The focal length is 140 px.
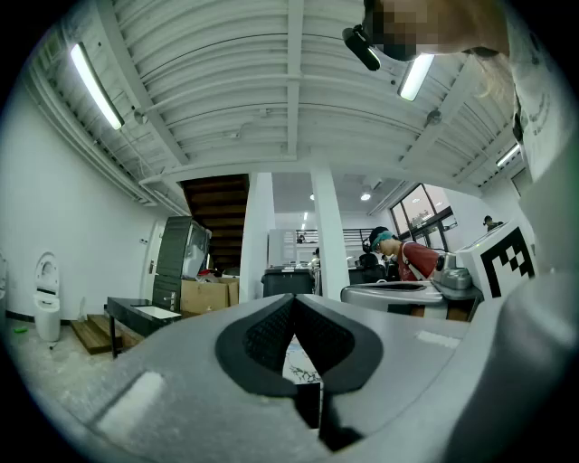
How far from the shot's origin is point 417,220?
16.035 feet

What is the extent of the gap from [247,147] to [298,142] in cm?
70.2

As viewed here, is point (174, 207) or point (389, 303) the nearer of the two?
point (389, 303)

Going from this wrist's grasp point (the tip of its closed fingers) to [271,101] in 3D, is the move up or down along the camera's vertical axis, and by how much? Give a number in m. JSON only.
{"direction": "up", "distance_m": 1.394}

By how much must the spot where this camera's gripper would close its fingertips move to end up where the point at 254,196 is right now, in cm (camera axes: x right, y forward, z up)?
(-48.0, 158.5, 45.9)

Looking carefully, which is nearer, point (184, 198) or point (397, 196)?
point (184, 198)

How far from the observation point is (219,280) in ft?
4.978

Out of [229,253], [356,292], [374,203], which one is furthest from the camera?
[374,203]

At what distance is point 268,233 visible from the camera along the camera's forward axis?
2.751 m

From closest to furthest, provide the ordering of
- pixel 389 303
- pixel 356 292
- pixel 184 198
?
pixel 389 303
pixel 356 292
pixel 184 198

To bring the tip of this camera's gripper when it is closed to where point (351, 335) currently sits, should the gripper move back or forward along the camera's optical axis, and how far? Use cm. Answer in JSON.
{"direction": "back", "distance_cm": 6.0}

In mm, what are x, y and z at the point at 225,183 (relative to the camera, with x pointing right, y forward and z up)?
(-1063, 2031, 732)

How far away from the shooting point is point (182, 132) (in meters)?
1.280

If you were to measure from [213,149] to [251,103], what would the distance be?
88.1 cm

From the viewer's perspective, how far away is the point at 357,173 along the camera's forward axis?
1848mm

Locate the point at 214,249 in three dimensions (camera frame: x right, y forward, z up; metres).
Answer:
(-1.801, 2.954, -0.494)

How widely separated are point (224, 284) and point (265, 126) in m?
1.782

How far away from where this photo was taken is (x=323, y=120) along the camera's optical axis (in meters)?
1.350

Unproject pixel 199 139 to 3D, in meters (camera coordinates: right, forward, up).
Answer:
(-1.236, 1.444, 1.193)

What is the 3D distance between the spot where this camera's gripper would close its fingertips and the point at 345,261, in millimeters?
1189

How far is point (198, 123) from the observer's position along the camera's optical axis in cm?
123.6

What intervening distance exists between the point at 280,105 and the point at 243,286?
194.6 cm

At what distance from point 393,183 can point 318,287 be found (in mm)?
6339

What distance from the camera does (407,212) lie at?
18.185 ft

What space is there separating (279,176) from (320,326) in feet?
15.421

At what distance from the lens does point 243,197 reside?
86.68 inches

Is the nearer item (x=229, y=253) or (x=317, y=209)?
(x=317, y=209)
